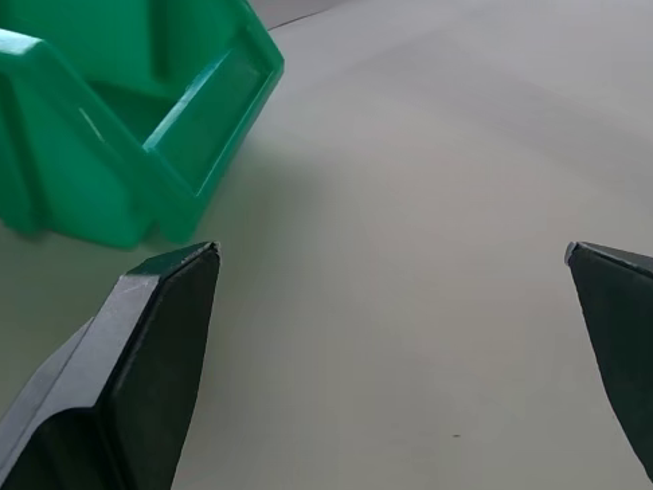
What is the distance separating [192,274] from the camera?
3.55 inches

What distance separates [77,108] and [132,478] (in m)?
0.112

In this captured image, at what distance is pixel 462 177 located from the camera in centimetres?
26.2

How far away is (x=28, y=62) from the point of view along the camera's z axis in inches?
5.34

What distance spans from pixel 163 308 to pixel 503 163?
23.6cm

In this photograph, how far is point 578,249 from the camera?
0.316 ft

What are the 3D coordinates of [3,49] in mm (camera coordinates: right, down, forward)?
(-82, -50, 136)

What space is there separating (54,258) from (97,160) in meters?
0.049

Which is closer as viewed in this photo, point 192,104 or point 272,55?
point 192,104

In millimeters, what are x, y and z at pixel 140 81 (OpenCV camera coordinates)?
(-88, -78, 253)

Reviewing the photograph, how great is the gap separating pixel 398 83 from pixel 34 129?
0.709 feet

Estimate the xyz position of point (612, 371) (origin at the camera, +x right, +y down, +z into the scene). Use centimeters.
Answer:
(4.8, 2.1, 8.7)

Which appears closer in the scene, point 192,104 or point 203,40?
point 192,104

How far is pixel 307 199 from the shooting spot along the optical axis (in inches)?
9.22

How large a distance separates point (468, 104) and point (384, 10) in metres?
0.129

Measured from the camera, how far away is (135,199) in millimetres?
173

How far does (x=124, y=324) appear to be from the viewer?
0.071m

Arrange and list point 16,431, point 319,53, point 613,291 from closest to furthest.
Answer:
point 16,431 < point 613,291 < point 319,53

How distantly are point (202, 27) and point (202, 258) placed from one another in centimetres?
17.0

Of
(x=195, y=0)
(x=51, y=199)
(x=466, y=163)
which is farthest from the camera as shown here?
(x=466, y=163)

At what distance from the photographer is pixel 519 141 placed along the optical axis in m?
0.292

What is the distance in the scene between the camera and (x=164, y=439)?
0.246ft

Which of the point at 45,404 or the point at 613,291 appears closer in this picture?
the point at 45,404
